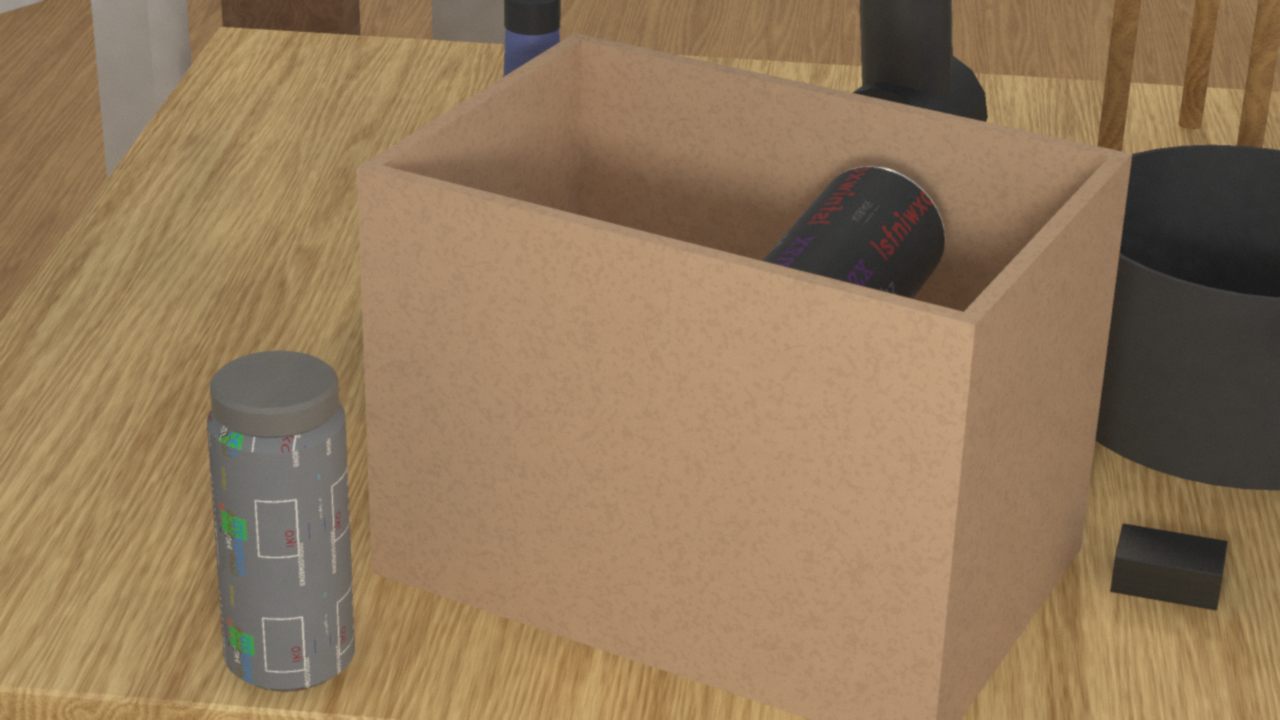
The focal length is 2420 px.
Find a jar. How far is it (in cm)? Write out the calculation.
Pixel: (281, 519)
Edge pixels: (273, 351), (288, 691)
Size in pixels = √((288 − 273)² + (691 − 351)²) = 340 px
Real size ≈ 15.8 cm
Depth = focal length × real size ÷ size in pixels = 2420 × 15.8 ÷ 340 = 112.5 cm
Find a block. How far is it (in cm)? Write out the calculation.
Pixel: (1169, 566)
Edge pixels: (1115, 557), (1222, 575)
Size in pixels = √((1222 − 1115)² + (575 − 557)²) = 109 px
Real size ≈ 5.2 cm
Depth = focal length × real size ÷ size in pixels = 2420 × 5.2 ÷ 109 = 115.4 cm
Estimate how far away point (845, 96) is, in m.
1.189
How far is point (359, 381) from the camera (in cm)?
137.7
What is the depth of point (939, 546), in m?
1.033
